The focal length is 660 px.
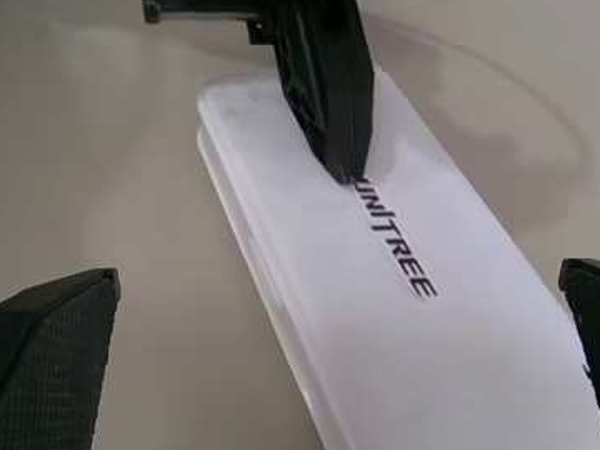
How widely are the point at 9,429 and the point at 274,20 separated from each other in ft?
0.74

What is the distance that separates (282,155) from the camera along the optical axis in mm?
256

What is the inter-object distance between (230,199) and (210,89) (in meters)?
0.06

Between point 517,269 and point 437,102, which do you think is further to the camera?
point 437,102

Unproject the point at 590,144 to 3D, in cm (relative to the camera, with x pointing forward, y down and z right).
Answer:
(33.6, -4.1, 14.9)

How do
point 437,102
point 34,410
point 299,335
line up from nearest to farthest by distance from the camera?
1. point 34,410
2. point 299,335
3. point 437,102

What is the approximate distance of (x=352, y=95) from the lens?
9.69 inches

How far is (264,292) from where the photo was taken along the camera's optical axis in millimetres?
243

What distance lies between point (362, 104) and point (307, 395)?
10.8 centimetres

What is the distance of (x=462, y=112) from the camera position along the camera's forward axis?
1.109 ft

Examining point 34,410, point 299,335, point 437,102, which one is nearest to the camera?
point 34,410

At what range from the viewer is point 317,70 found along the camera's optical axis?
0.24 metres

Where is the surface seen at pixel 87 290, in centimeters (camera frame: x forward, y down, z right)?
(8.9, 0.9, -2.9)

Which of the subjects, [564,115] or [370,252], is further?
[564,115]

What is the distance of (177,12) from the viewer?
0.27 meters

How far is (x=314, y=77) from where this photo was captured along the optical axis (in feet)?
0.80

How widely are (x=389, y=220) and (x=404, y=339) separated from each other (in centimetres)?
5.0

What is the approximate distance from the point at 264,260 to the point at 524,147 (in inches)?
6.45

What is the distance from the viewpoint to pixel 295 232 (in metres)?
0.23

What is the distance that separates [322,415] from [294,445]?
0.69 inches

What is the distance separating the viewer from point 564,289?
0.10 meters

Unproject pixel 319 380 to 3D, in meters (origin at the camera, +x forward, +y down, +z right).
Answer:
(0.200, 0.047, 0.006)
